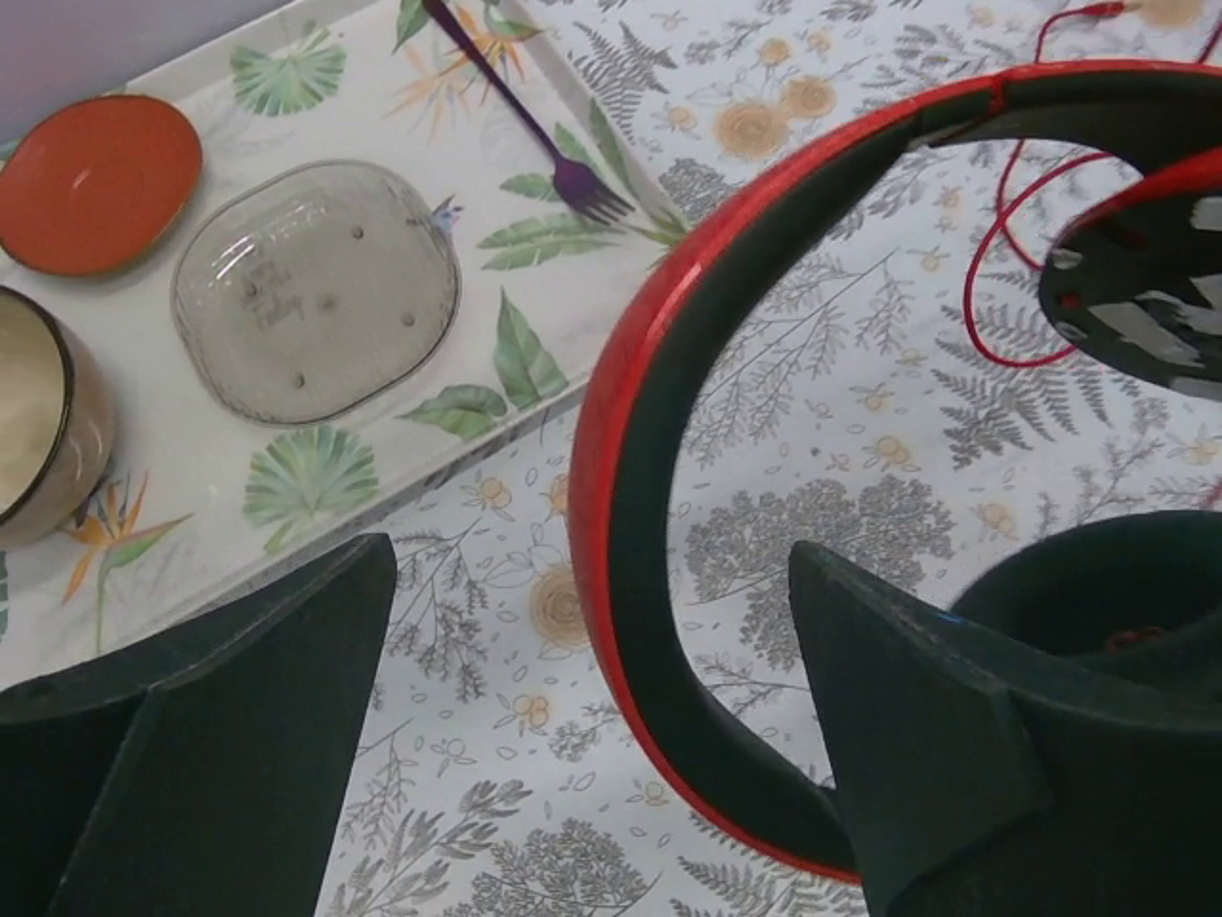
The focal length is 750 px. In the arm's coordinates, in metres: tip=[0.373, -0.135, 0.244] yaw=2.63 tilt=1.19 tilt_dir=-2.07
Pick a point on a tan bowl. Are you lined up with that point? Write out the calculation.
Tan bowl: pixel (73, 390)
Going straight down, the gripper lands at: (589, 556)
Gap right in the picture ~ -0.236 m
Gap up in the picture ~ 0.103 m
Picture right, in the arm's axes = (cos(yaw), sin(yaw)) = (cos(2.63), sin(2.63)) = (-0.872, 0.490)
Picture up, in the arm's axes = (-sin(yaw), cos(yaw)) = (-0.490, -0.872)
Move = gap right * picture right + gap up * picture up = -0.236 * (-0.872, 0.490) + 0.103 * (-0.490, -0.872) = (0.155, -0.205) m
Target = tip + move = (0.373, -0.135) + (0.155, -0.205) = (0.528, -0.340) m
Length of the move = sqrt(0.155**2 + (-0.205)**2) = 0.257 m
Lined up (within 0.02 m)? 0.257 >= 0.02, so no
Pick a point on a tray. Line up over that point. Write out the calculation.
Tray: pixel (214, 501)
Going straight down, the gripper lands at: (589, 556)
Gap right in the picture ~ -0.201 m
Gap up in the picture ~ 0.070 m
Picture right, in the arm's axes = (cos(yaw), sin(yaw)) = (cos(2.63), sin(2.63)) = (-0.872, 0.490)
Picture up, in the arm's axes = (-sin(yaw), cos(yaw)) = (-0.490, -0.872)
Move = gap right * picture right + gap up * picture up = -0.201 * (-0.872, 0.490) + 0.070 * (-0.490, -0.872) = (0.141, -0.160) m
Target = tip + move = (0.373, -0.135) + (0.141, -0.160) = (0.514, -0.295) m
Length of the move = sqrt(0.141**2 + (-0.160)**2) = 0.213 m
Lined up before the move (within 0.02 m)? 0.213 >= 0.02, so no
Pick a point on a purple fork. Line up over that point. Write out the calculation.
Purple fork: pixel (575, 180)
Going straight down, the gripper lands at: (589, 556)
Gap right in the picture ~ -0.017 m
Gap up in the picture ~ 0.253 m
Picture right, in the arm's axes = (cos(yaw), sin(yaw)) = (cos(2.63), sin(2.63)) = (-0.872, 0.490)
Picture up, in the arm's axes = (-sin(yaw), cos(yaw)) = (-0.490, -0.872)
Move = gap right * picture right + gap up * picture up = -0.017 * (-0.872, 0.490) + 0.253 * (-0.490, -0.872) = (-0.109, -0.229) m
Target = tip + move = (0.373, -0.135) + (-0.109, -0.229) = (0.264, -0.364) m
Length of the move = sqrt((-0.109)**2 + (-0.229)**2) = 0.254 m
Lined up before the move (within 0.02 m)? 0.254 >= 0.02, so no
